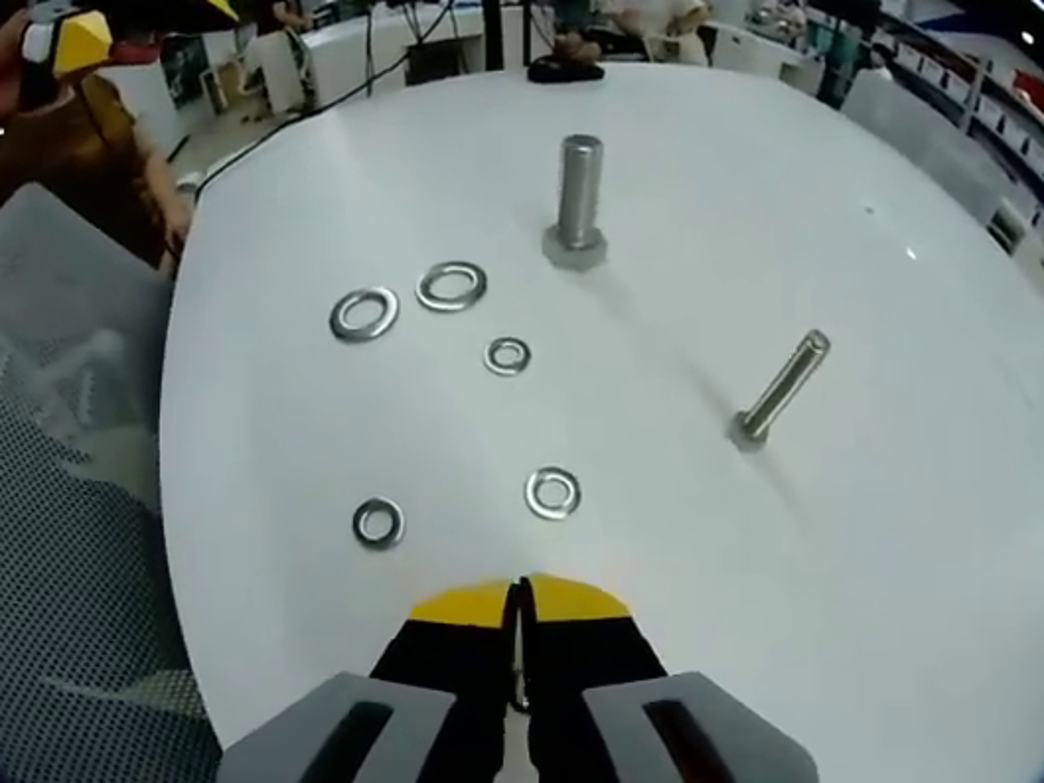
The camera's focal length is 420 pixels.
Let's figure out how wide one of the small washers is. Give it in cm. Return JSON.
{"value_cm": 1.9}
Checking: how far is the small washers from my camera right now, in cm? Return JSON.
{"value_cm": 13.8}
